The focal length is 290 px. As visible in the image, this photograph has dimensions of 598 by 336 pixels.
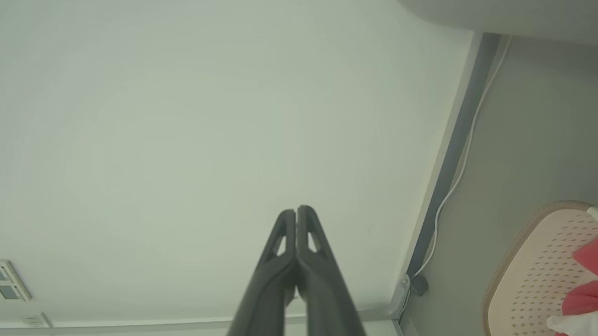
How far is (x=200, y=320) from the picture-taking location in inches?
39.84

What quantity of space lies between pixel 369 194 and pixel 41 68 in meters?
0.841

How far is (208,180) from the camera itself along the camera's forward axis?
76.9 centimetres

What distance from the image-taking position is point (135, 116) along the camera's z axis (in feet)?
2.205

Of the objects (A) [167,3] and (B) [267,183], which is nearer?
(A) [167,3]

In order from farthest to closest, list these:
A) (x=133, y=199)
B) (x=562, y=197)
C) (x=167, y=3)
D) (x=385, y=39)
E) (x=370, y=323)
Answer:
(x=370, y=323), (x=133, y=199), (x=385, y=39), (x=167, y=3), (x=562, y=197)

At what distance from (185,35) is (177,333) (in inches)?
37.39

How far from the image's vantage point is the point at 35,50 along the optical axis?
58.4 centimetres

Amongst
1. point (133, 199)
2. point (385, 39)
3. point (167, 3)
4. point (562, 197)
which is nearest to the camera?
point (562, 197)

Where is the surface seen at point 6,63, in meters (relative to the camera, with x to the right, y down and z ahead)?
(-0.611, -0.221, 0.586)

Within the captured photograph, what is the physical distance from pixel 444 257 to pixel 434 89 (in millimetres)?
498

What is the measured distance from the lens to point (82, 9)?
22.23 inches

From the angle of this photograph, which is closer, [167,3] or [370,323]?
[167,3]

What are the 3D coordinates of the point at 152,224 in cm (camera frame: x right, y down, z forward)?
(-41.9, 16.0, 80.9)

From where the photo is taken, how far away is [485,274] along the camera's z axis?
0.704 metres

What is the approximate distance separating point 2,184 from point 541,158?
1.243 meters

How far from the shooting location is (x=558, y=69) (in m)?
0.541

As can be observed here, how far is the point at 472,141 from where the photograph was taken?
0.773 meters

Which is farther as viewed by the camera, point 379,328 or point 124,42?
point 379,328

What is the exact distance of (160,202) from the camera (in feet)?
2.562

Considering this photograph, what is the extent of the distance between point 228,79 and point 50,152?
0.472 metres

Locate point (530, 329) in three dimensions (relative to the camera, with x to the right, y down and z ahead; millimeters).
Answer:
(398, 276, 473)

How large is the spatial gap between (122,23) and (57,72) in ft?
0.601
